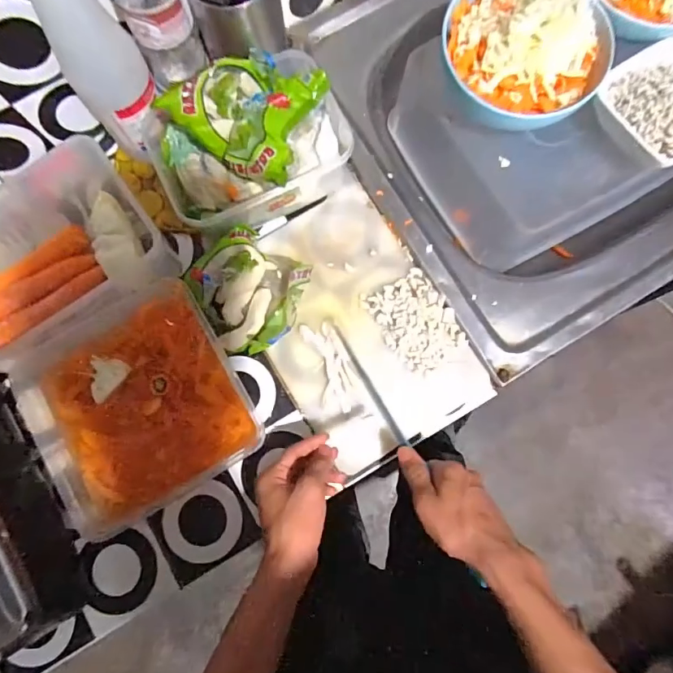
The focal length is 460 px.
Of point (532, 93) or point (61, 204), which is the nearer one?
point (532, 93)

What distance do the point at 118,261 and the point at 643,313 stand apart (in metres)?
1.352

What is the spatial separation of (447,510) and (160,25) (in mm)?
502

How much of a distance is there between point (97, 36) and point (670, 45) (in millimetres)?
561

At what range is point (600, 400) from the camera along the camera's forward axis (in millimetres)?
1322

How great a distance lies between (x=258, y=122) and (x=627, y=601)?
4.903 ft

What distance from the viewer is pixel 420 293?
1.695ft

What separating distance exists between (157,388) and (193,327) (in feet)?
0.239

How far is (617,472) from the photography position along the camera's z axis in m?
1.309

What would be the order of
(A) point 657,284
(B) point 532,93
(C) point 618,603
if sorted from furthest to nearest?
(C) point 618,603 > (A) point 657,284 > (B) point 532,93

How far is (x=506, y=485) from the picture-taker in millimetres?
1244

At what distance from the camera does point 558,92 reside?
17.88 inches

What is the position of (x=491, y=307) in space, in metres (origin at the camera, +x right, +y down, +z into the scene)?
(0.177, -0.033, 0.521)

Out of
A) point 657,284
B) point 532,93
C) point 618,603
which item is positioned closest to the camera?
point 532,93

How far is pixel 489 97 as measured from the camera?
1.493ft

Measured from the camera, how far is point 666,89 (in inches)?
18.31

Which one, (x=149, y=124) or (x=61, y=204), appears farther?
(x=61, y=204)

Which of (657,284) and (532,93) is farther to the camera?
(657,284)

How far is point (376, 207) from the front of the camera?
0.538 metres

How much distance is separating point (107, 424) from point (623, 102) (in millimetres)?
631

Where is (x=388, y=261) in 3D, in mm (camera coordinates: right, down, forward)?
(61, -87, 528)

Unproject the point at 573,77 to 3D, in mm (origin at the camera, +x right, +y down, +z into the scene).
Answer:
(236, -258, 454)

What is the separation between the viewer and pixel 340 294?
52.6 centimetres
